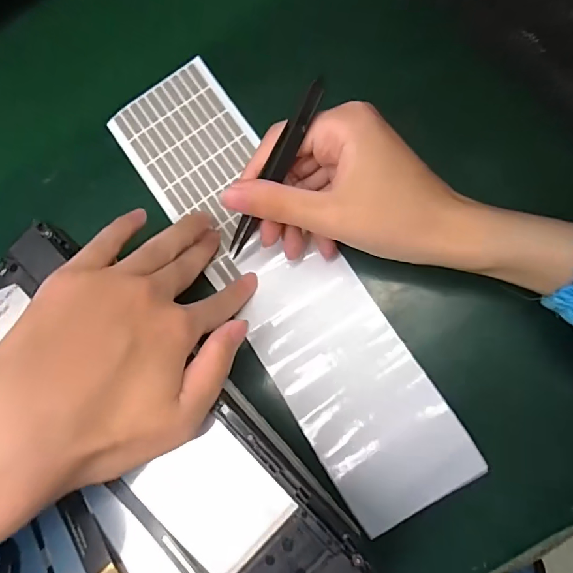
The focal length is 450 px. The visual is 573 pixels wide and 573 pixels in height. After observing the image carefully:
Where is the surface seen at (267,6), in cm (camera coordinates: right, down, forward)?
(-1.5, -21.7, 34.8)

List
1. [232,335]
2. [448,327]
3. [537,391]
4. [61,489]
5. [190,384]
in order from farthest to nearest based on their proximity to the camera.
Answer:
[448,327]
[537,391]
[232,335]
[190,384]
[61,489]

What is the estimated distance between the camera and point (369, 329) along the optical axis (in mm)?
280

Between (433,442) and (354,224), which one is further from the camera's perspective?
(433,442)

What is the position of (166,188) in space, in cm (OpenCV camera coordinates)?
(-8.3, -6.7, 31.0)

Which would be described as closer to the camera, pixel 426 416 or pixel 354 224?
pixel 354 224

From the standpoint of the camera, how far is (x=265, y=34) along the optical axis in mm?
341

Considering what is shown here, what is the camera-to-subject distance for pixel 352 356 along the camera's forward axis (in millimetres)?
280

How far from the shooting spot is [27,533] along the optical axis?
220mm

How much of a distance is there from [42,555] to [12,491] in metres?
0.09

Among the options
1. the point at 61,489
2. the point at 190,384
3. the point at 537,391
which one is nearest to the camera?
the point at 61,489

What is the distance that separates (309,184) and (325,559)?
0.653 feet

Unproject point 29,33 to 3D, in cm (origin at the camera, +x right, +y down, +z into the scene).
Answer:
(-20.8, -20.4, 36.2)

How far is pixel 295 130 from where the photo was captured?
0.23 m

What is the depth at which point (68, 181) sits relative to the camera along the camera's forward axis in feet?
1.29

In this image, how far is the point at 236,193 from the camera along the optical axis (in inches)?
9.39

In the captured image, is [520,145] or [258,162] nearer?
[258,162]

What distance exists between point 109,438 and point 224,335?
0.07 meters

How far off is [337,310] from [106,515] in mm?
171

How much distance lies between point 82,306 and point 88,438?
5.5cm

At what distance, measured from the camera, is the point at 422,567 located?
26.1 cm

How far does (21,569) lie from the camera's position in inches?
8.57

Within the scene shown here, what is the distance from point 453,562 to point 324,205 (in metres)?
0.22
